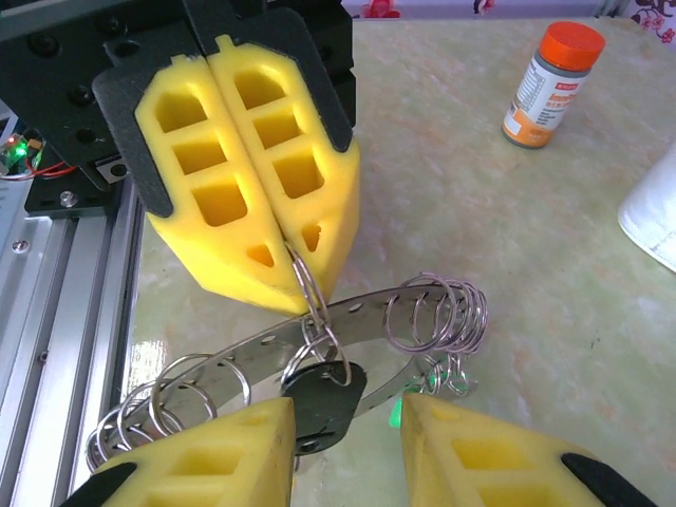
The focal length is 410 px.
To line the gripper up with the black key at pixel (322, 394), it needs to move 0.6 cm left.
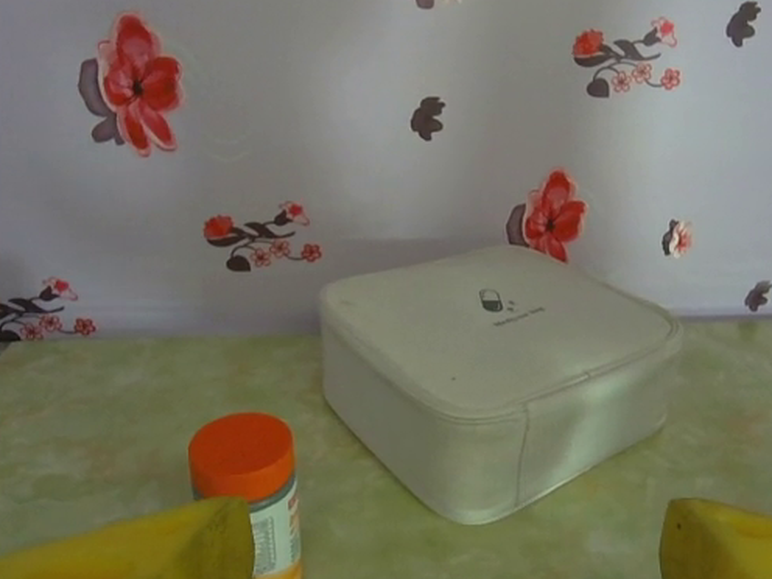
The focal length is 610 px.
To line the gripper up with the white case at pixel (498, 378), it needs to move 2.7 cm right.
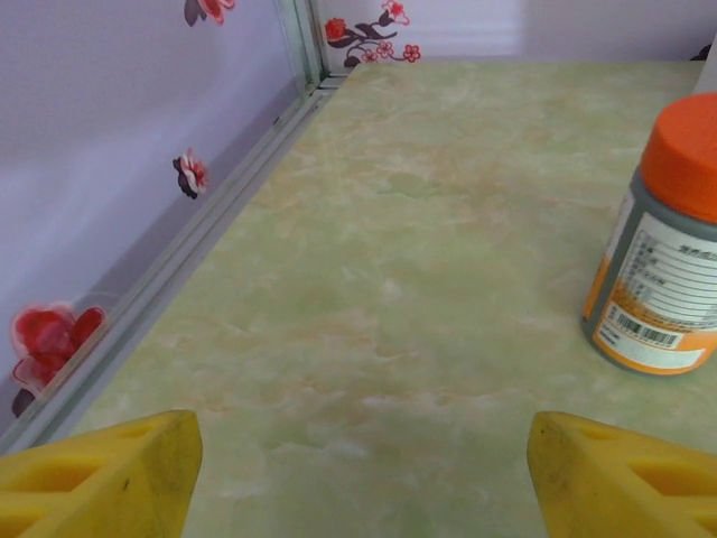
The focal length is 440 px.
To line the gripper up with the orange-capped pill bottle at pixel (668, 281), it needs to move 10.8 cm right.
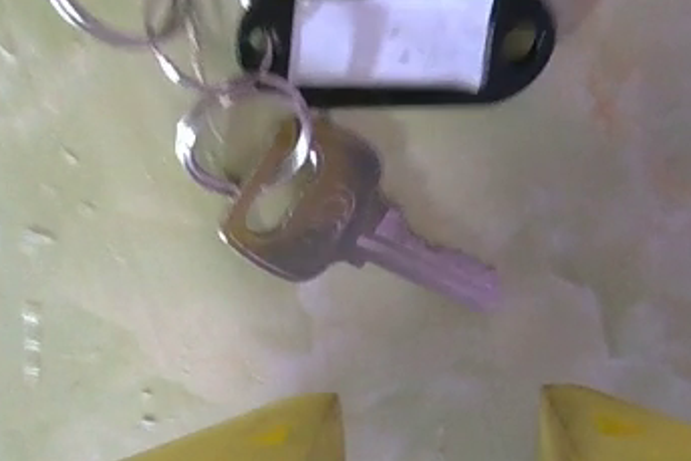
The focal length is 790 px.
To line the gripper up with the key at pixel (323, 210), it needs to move 1.8 cm left.
